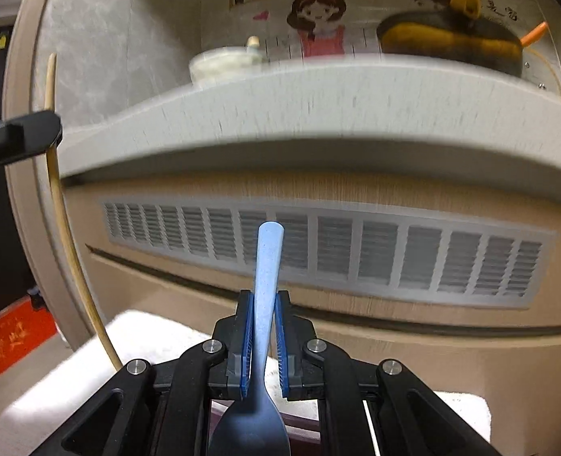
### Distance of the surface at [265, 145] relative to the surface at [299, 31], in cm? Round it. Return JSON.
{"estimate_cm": 69}

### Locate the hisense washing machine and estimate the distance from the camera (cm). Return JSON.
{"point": null, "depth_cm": null}

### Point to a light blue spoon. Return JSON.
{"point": [268, 273]}

